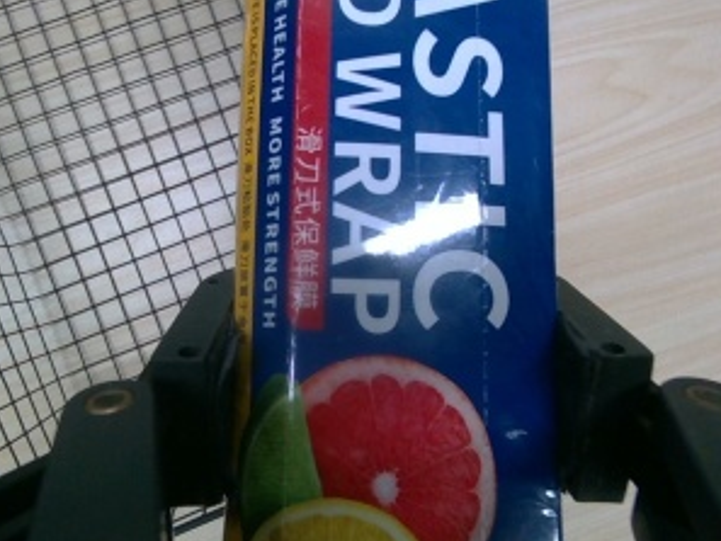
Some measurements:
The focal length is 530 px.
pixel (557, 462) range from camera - 7.8 centimeters
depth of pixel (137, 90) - 23.9 centimeters
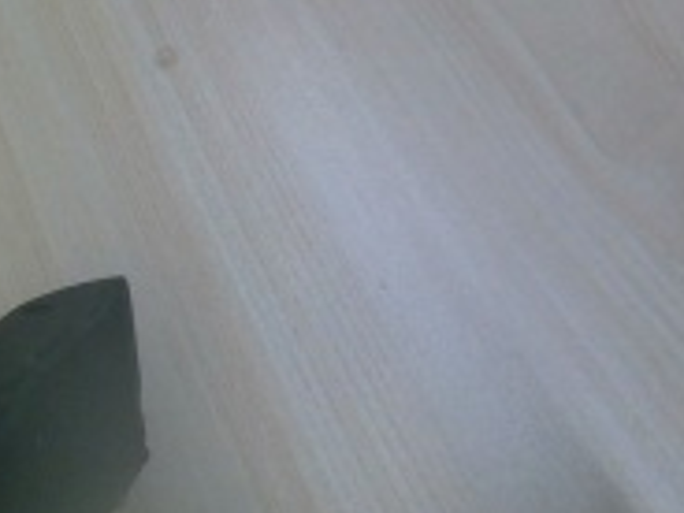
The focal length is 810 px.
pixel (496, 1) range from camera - 20.3 centimeters
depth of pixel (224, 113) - 19.6 centimeters
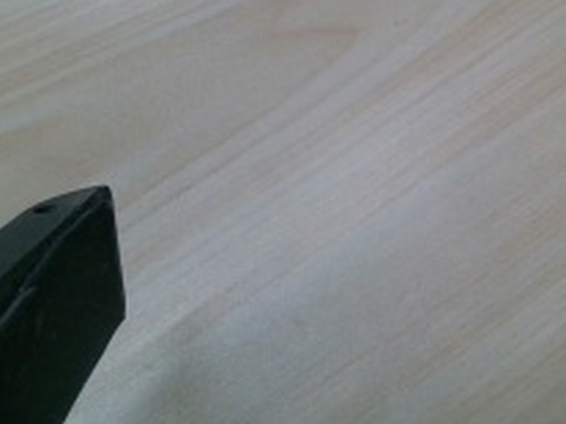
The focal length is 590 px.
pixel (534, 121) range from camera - 15.3 centimeters
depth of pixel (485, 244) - 13.9 centimeters
